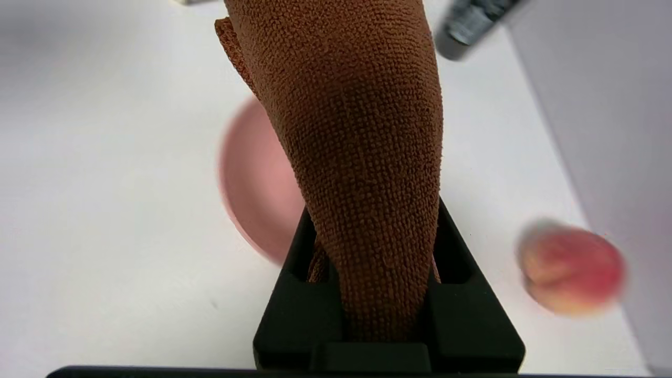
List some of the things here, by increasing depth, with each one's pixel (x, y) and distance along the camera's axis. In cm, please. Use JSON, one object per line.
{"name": "pink plate", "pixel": [263, 198], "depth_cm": 26.7}
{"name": "red peach", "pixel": [567, 271], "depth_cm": 27.8}

